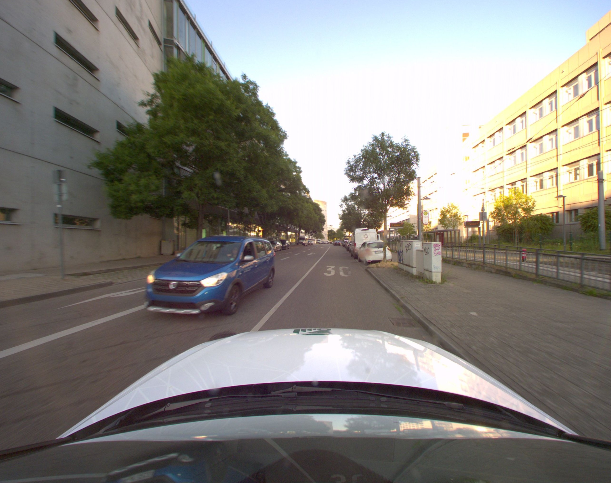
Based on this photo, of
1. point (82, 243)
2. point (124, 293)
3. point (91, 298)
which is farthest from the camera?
point (82, 243)

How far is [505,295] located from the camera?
6.00m

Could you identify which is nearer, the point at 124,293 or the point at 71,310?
the point at 71,310

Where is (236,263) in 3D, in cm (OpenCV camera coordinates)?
(-154, 48, 520)

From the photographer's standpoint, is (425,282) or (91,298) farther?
(425,282)

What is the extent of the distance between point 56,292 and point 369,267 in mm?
12445

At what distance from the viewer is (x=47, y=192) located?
9.32 meters

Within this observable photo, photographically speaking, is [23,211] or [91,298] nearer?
[91,298]

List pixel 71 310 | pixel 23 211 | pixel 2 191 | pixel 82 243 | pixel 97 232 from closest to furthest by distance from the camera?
1. pixel 71 310
2. pixel 2 191
3. pixel 23 211
4. pixel 82 243
5. pixel 97 232

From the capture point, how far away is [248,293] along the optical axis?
5.69m

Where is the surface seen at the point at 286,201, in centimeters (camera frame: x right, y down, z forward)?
(-188, -396, 2321)

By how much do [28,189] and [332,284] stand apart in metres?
11.7

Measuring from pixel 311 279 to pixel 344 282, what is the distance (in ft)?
4.73

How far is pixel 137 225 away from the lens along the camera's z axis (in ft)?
48.2

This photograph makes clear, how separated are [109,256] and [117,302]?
8368 mm

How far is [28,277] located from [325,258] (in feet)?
58.9

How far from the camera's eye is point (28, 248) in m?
8.68

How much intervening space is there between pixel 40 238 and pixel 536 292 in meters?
16.9

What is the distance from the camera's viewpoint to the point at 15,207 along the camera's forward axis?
8329mm

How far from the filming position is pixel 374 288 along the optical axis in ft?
25.5

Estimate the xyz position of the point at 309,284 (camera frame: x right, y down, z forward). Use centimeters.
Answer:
(14, 157, 861)

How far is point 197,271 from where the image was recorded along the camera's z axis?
4.61 m

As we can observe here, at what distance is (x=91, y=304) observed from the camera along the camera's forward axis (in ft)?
18.7
